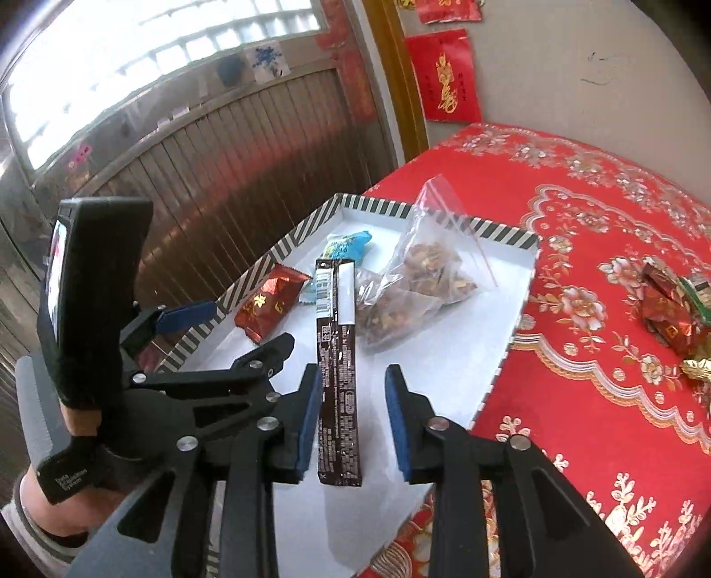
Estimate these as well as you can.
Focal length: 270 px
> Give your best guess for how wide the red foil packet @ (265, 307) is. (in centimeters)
3.2cm
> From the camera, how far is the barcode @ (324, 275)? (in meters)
0.179m
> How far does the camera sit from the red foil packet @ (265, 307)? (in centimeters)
22.3cm
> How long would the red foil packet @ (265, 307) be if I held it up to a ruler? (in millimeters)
72mm
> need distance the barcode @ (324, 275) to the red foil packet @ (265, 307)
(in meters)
0.074m
